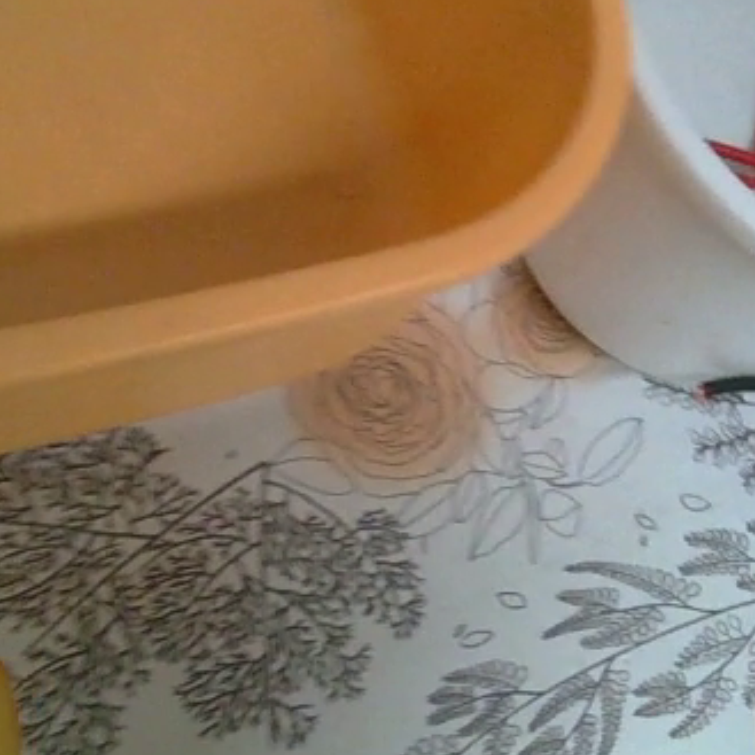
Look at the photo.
direction to move the orange tray near [90, 118] to reach the white tray near [705, 288], left or right: right
For the white tray near [705, 288] versus the orange tray near [90, 118] in the camera frame, the vertical direction is down.
